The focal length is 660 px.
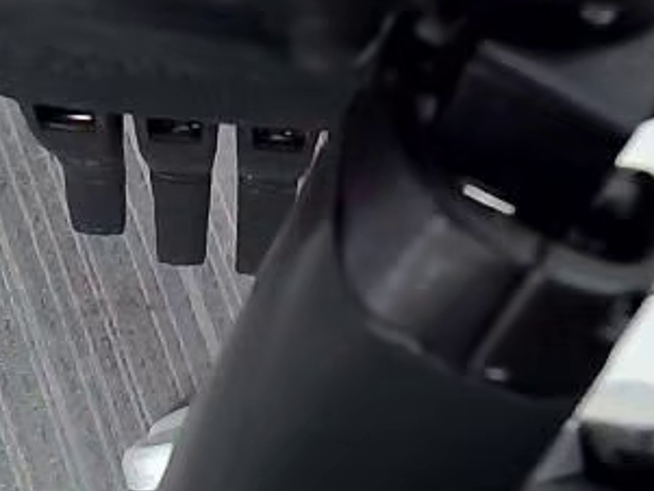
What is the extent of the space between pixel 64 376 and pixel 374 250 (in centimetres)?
60.5

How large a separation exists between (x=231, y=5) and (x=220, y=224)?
60.5 centimetres

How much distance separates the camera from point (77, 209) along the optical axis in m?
0.139

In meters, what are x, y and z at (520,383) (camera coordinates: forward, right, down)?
(0.054, 0.016, 0.011)

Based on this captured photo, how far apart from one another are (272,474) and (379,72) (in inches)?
1.45

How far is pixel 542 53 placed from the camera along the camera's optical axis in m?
0.054

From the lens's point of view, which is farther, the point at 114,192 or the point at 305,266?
the point at 114,192

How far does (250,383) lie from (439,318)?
0.061 ft

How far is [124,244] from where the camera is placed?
2.060ft

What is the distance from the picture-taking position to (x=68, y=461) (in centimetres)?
57.6

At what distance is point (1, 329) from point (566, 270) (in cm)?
63.1

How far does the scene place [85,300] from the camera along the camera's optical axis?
24.00 inches

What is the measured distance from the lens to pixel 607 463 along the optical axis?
7.2 cm

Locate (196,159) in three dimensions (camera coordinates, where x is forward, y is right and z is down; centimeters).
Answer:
(12.5, -2.5, -1.6)

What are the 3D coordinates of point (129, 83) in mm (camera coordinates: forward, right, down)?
(73, -22, -18)

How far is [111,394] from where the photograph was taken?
59.5cm

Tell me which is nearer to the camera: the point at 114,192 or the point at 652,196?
the point at 652,196

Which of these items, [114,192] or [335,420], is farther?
[114,192]

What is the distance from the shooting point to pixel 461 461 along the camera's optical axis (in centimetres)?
5.7

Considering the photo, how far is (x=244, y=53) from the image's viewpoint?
0.061 metres
